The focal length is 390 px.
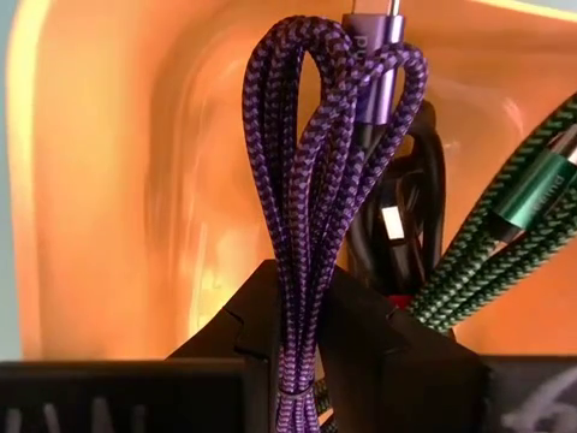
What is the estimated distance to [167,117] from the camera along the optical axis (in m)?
0.12

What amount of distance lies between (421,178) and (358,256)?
0.03 m

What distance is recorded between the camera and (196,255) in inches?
5.37

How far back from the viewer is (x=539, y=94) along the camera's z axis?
5.12 inches

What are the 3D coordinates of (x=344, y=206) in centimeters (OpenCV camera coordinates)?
(1.2, -0.2, 8.3)

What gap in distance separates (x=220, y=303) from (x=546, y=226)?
10.3 centimetres

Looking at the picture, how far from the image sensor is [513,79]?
0.13 meters

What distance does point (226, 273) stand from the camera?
140 mm

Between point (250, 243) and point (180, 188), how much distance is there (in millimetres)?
31

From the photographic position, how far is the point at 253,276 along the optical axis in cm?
9.3

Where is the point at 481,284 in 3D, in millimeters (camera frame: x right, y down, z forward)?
(47, 17, 98)

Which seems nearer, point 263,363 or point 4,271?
point 263,363

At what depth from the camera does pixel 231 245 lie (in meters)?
0.14

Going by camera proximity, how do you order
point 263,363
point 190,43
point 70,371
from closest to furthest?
point 70,371, point 263,363, point 190,43

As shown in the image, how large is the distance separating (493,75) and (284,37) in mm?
86

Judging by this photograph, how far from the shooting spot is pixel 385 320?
70 millimetres

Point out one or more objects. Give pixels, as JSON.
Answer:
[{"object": "purple-blue braided cable", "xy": [305, 181]}, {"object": "tray", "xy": [101, 181]}, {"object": "green braided cable", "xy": [522, 205]}, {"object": "black cable", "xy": [396, 223]}]
